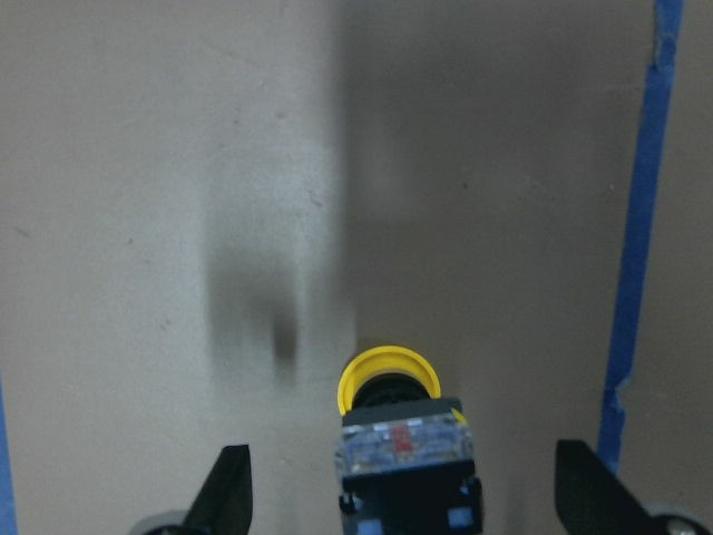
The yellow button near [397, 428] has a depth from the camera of 136 millimetres.
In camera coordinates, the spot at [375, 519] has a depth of 126 millimetres.
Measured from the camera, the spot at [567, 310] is 197 millimetres away.
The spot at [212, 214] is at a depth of 184 millimetres.
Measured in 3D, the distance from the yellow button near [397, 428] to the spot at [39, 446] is 150 millimetres.
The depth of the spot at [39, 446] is 198 millimetres.
